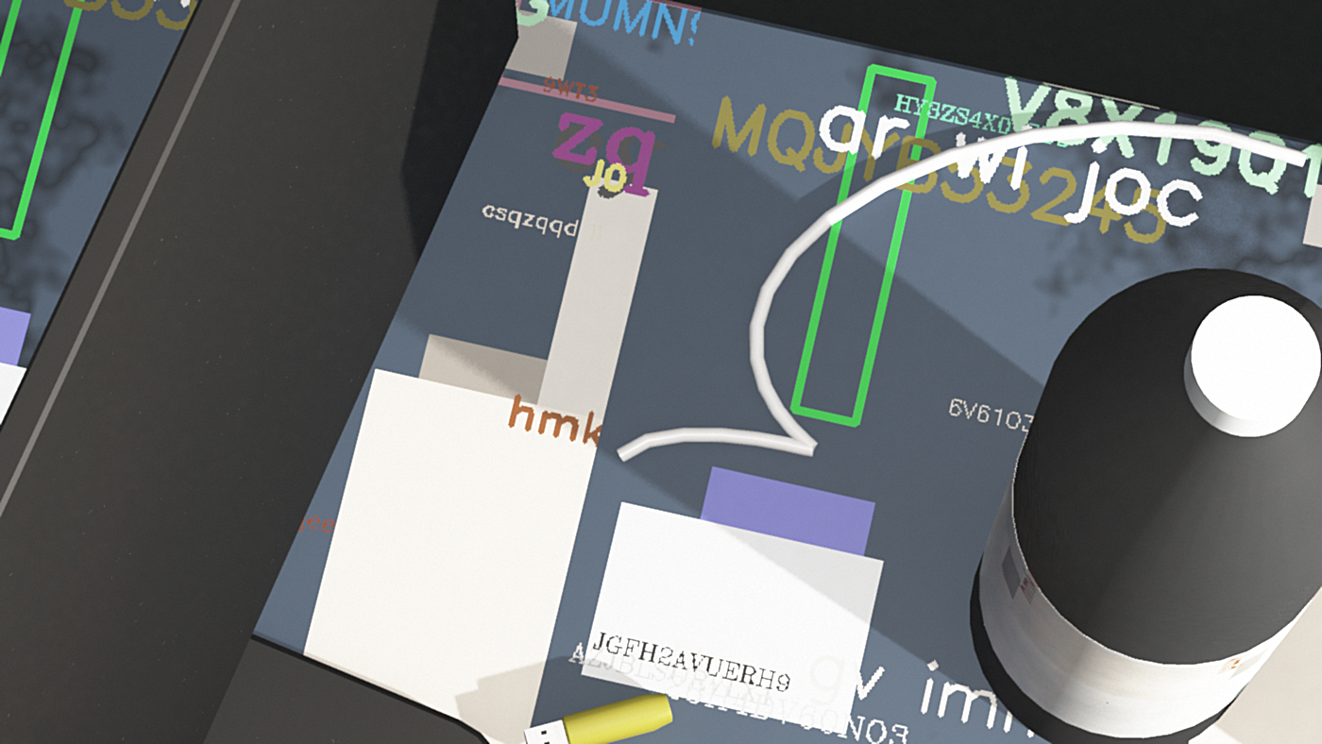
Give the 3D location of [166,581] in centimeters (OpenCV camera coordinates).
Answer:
(-12.2, 5.2, 107.6)

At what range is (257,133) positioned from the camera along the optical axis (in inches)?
38.23

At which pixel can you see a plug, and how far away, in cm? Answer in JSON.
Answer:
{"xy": [605, 722], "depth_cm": 130.0}

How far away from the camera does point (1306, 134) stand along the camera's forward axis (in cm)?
209.2

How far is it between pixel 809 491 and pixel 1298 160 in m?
0.185

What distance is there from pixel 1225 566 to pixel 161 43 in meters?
0.441

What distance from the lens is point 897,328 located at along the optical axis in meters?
1.344

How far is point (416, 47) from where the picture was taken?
3.682 ft

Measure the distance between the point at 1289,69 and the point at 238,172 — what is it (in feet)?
3.658

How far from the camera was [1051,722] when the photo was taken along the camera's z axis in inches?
50.63

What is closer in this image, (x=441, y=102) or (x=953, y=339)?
(x=441, y=102)

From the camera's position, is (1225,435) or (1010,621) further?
(1010,621)

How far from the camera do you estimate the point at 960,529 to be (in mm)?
1329

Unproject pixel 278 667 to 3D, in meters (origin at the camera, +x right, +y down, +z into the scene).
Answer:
(-0.114, 0.089, 1.307)

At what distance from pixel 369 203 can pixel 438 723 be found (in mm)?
217

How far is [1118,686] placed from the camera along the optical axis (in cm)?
120.1

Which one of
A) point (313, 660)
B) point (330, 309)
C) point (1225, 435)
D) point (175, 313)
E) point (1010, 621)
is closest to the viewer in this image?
point (175, 313)

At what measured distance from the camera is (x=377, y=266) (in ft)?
3.922
